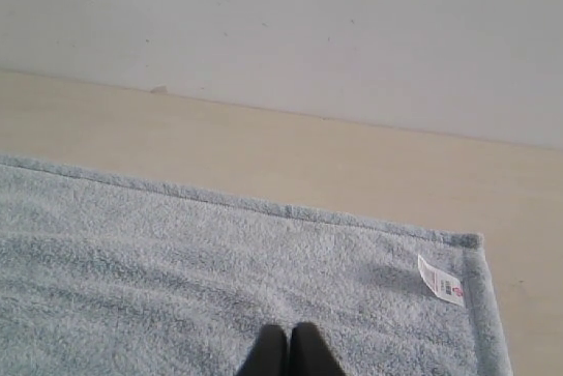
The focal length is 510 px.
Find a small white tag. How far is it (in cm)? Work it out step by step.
Pixel: (440, 280)
Edges: (418, 269), (462, 297)
Size in the image = sqrt((462 - 418)^2 + (297 - 269)^2) = 52 px
Physical size: about 4.1 cm
Distance from the camera = focal length * physical size / size in the image = 510 * 4.1 / 52 = 40.2 cm
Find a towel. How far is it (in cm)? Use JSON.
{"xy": [120, 278], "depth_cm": 38.4}
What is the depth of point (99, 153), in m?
0.533
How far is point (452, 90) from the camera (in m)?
0.637
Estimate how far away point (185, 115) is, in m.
0.639
